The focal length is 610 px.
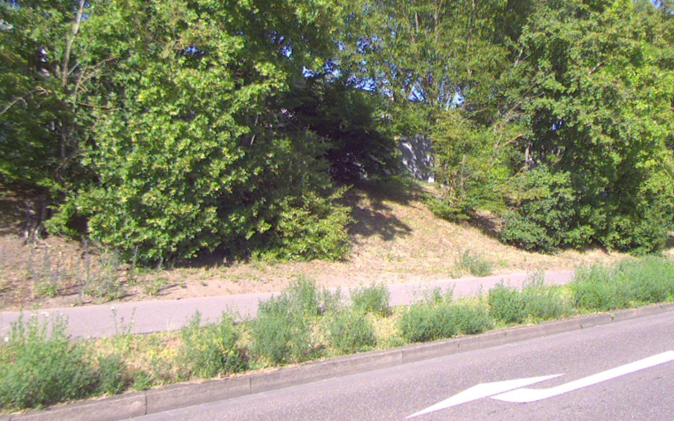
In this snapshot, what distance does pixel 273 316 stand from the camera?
6.90 metres

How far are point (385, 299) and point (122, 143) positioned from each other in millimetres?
4948

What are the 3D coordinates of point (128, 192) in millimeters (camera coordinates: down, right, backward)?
(-274, -3302, -9739)

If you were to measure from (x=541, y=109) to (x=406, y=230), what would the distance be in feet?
20.0

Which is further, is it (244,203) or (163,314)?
(244,203)

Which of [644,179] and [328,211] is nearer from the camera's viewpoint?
[328,211]

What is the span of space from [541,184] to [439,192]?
10.5 feet

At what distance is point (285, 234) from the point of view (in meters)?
12.8

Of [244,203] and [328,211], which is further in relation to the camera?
[328,211]

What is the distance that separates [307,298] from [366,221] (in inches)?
319

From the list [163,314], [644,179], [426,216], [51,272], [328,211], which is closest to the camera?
[163,314]

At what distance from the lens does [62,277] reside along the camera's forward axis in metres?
9.37

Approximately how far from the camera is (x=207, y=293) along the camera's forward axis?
10005 mm

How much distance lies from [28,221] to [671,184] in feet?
66.1

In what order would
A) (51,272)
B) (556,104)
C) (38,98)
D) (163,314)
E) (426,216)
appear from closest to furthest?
(163,314) < (51,272) < (38,98) < (556,104) < (426,216)

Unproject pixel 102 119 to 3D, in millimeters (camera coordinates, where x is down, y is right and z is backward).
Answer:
(-1393, -3715, -9790)

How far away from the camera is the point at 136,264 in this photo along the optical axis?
10370 mm

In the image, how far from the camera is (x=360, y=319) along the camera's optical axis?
25.4 feet

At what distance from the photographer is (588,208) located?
1893cm

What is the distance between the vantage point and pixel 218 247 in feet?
40.0

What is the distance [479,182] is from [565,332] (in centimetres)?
956

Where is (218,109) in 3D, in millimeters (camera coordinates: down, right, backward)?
(-1686, -2068, -10750)

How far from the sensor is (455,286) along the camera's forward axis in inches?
475
